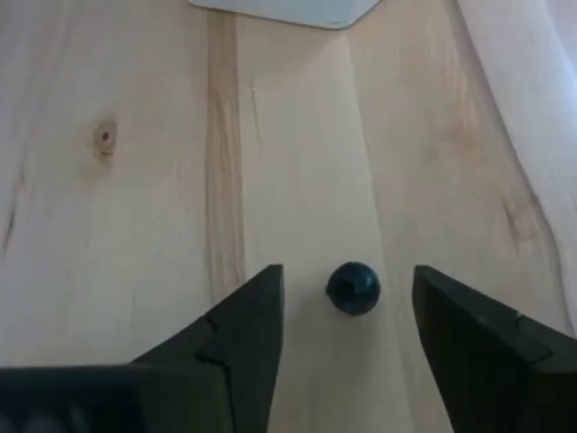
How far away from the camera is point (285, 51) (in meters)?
0.155

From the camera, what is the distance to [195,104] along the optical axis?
0.148 m

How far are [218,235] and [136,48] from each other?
0.283 ft

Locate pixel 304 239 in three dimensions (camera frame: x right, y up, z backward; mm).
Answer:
(5, -8, -128)

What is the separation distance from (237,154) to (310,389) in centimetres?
8.0

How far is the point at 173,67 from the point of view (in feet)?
0.507

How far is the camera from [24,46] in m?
0.162

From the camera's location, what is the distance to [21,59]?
160 millimetres

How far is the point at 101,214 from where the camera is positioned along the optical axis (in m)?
0.135

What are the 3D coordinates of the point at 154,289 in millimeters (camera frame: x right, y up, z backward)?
(-41, -23, -125)

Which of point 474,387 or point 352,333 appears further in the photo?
point 352,333

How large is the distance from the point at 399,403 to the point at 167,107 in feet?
0.414

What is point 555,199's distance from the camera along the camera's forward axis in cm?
12.9

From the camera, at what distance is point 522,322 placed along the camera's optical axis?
0.070 m

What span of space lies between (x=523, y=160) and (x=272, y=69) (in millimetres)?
100

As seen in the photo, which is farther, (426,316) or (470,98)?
(470,98)

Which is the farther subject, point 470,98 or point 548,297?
point 470,98
